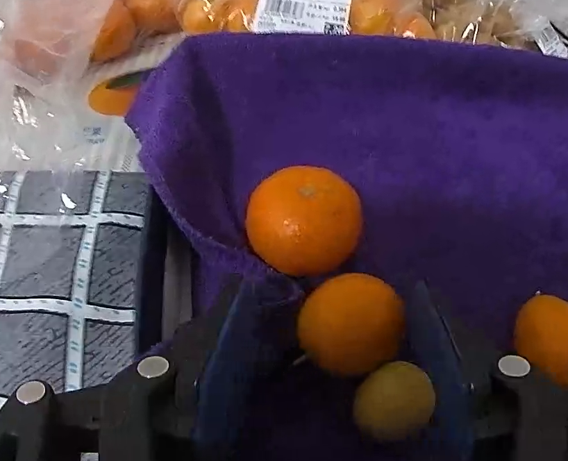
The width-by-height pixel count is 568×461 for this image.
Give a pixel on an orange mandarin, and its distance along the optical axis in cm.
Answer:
[349,323], 11.7 cm

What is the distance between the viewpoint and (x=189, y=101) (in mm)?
164

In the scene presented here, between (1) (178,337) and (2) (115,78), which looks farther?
(2) (115,78)

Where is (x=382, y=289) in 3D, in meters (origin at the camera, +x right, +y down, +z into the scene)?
(0.029, 0.018, 0.124)

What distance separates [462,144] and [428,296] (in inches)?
4.99

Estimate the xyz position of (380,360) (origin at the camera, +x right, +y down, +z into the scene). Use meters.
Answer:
(0.027, 0.038, 0.118)

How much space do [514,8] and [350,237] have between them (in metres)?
0.221

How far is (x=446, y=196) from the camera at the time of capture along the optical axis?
0.589 ft

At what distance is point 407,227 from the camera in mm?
168

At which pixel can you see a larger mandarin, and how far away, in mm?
(304, 219), 137 mm

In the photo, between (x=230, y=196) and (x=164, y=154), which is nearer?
(x=164, y=154)

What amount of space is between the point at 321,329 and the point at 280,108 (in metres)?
0.116

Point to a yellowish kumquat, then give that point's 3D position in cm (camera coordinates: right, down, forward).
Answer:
[394,400], at (3.0, 4.8, 11.1)

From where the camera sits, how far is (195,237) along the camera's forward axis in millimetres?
138

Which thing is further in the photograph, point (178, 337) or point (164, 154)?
point (164, 154)

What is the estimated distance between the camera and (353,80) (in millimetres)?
199

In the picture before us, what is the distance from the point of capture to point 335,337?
11.6cm

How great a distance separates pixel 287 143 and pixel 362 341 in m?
0.107

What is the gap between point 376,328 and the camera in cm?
11.7

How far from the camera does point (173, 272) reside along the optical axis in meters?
0.135
